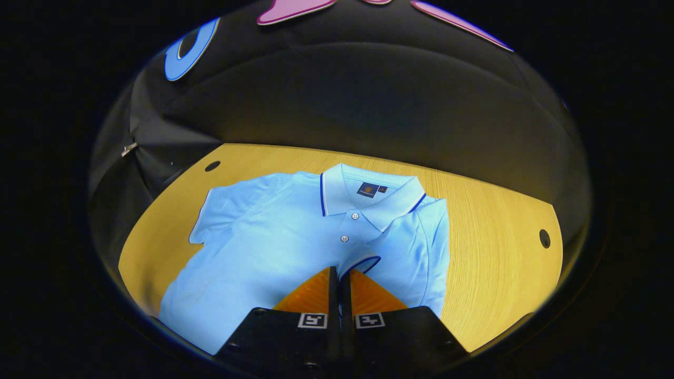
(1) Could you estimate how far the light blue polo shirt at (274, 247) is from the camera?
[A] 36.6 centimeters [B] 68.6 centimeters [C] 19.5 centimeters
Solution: C
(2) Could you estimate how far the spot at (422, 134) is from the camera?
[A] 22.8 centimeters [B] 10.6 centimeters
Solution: A
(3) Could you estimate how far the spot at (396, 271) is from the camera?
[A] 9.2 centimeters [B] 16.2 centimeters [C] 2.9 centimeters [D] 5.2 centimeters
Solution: B
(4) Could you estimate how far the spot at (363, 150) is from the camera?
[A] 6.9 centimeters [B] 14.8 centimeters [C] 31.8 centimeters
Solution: C
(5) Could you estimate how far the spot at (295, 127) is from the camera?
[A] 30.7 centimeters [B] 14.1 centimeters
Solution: A
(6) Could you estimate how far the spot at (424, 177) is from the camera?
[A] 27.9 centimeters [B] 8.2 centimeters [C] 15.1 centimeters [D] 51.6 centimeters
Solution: A
